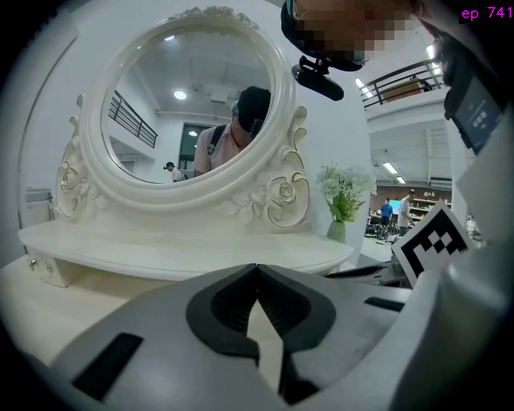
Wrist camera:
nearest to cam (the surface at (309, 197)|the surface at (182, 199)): The surface at (182, 199).
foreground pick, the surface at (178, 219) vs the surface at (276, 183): The surface at (178, 219).
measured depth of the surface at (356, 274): 5.8 inches.
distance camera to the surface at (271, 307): 3.1 inches.
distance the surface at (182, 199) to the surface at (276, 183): 7.3 inches.
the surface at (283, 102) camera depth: 9.3 inches.
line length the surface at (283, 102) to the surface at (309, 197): 9.6 inches.
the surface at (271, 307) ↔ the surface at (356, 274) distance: 6.7 inches.
